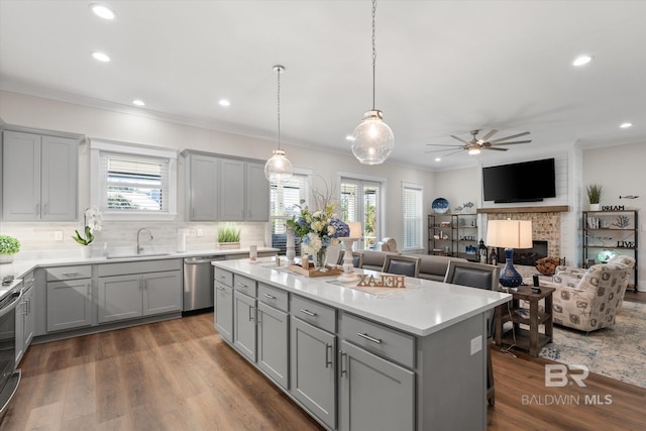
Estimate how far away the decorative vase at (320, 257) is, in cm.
286.7
